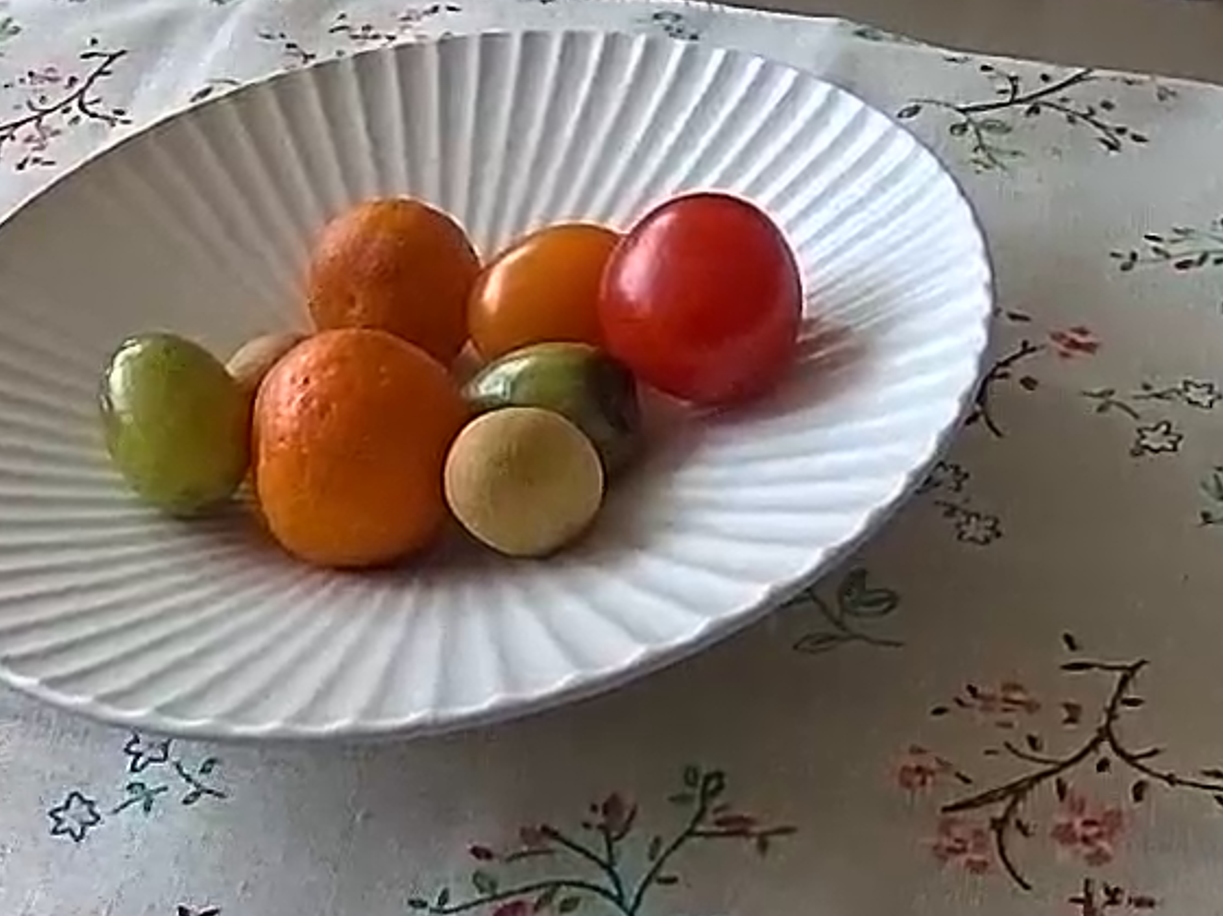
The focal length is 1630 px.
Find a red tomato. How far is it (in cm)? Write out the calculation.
Position in the image: (698, 306)
Opposite edges: (686, 400), (716, 195)
Span in the image = sqrt((716 - 686)^2 + (400 - 195)^2) = 207 px
Real span: about 3.7 cm
Depth = focal length * real span / span in the image = 1630 * 3.7 / 207 = 29.1 cm
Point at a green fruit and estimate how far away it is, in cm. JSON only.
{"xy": [177, 415], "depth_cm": 27.3}
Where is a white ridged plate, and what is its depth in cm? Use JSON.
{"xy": [7, 533], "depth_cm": 26.2}
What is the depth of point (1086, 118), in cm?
40.8
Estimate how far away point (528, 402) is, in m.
0.281
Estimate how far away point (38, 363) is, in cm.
29.9
